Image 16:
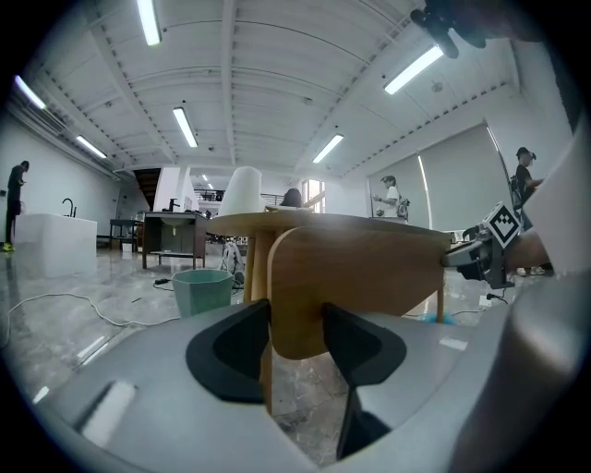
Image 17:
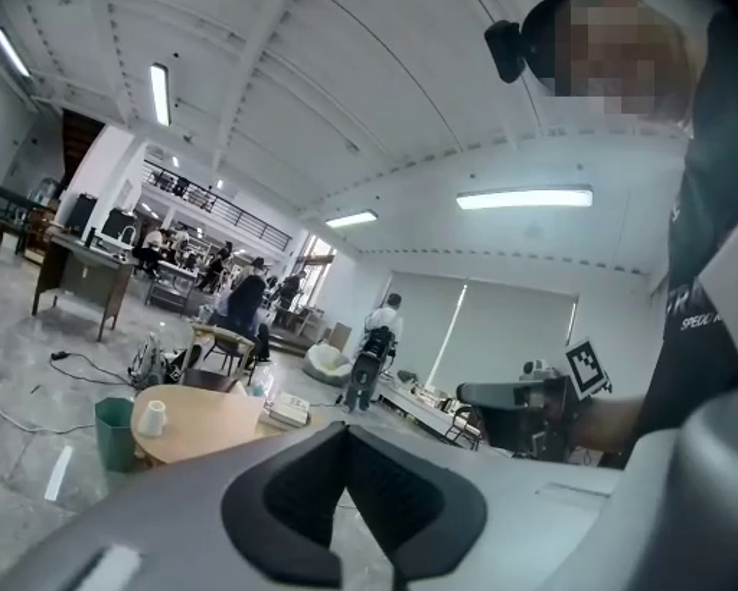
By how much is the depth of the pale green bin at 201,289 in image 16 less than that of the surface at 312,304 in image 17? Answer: 5.4 m.
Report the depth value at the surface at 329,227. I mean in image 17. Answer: Approx. 4.9 m.
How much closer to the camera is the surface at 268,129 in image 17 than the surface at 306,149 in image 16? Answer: 1.1 m.
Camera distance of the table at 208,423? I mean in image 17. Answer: Approx. 0.6 m.
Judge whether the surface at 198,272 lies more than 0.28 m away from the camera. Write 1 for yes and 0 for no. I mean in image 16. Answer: 1
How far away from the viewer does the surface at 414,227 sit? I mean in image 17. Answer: Approx. 3.6 m.
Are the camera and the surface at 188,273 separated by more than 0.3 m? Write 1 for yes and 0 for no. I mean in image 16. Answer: 1
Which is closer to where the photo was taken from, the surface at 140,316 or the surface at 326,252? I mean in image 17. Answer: The surface at 140,316.
